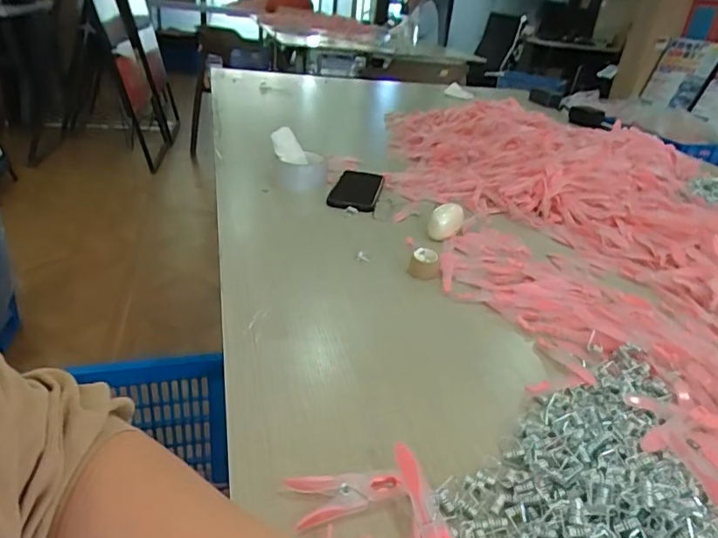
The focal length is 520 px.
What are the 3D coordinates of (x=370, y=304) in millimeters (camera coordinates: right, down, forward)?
(13, 39, 576)

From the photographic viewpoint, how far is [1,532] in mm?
215

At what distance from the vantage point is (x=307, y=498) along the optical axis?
0.34m

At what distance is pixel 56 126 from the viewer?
2.28 meters

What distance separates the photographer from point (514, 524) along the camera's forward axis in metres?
0.34

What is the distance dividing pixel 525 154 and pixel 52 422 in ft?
2.73

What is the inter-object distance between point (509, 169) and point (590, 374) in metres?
0.48

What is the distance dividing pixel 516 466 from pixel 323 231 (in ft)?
1.26

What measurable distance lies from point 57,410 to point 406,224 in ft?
1.71

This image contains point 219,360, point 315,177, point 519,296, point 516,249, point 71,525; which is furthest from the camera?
point 219,360

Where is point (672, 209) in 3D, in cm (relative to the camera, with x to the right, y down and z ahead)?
(47.3, -9.0, 79.0)

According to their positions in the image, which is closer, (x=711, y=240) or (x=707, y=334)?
(x=707, y=334)

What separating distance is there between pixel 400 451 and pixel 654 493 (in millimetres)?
154

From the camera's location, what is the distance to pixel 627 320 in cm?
53.7

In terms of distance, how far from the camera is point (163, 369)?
0.90 m

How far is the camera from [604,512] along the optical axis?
12.63 inches

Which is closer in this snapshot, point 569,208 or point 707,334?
point 707,334

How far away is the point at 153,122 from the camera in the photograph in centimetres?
196.0

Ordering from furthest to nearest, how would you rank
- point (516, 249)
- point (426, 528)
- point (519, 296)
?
1. point (516, 249)
2. point (519, 296)
3. point (426, 528)

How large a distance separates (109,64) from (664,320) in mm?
1901

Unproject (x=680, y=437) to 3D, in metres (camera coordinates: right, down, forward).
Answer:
(0.230, 0.120, 0.374)

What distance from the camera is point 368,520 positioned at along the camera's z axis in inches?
13.21
